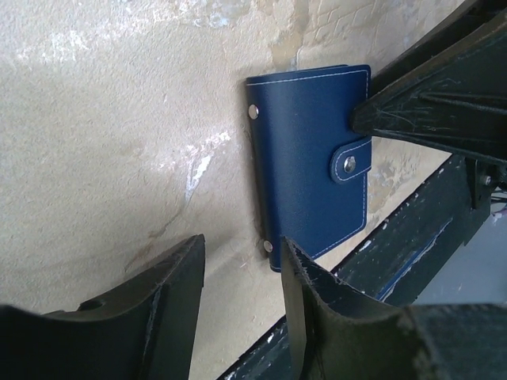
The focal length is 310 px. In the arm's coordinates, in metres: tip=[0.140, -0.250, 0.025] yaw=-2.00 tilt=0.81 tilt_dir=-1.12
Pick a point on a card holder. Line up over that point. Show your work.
Card holder: at (312, 162)
Going straight down, the gripper lands at: (224, 232)
Error right in the picture ≈ 0.043 m
Error up in the picture ≈ 0.036 m
Picture right, in the arm's axes = (cos(yaw), sin(yaw)) = (cos(-2.00), sin(-2.00)) = (-0.416, -0.909)
Picture up, in the arm's axes = (-sin(yaw), cos(yaw)) = (0.909, -0.416)
Move = error right × picture right + error up × picture up = 0.043 × (-0.416, -0.909) + 0.036 × (0.909, -0.416) = (0.015, -0.054) m
Target = tip + move = (0.140, -0.250) + (0.015, -0.054) = (0.155, -0.304) m
Distance to move = √(0.015² + (-0.054)²) = 0.056 m
Already lined up (within 0.02 m)? 0.056 ≥ 0.02, so no
